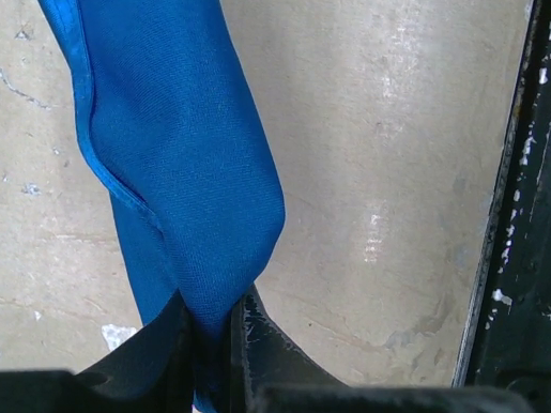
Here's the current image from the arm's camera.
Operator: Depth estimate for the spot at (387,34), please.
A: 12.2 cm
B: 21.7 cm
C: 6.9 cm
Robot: B
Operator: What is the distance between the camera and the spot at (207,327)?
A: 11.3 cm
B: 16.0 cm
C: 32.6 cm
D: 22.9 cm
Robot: A
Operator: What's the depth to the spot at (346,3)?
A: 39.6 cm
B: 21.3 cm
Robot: B
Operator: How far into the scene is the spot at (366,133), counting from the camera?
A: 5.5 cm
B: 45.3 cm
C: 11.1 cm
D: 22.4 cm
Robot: D
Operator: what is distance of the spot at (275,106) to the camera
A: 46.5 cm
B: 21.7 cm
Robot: B
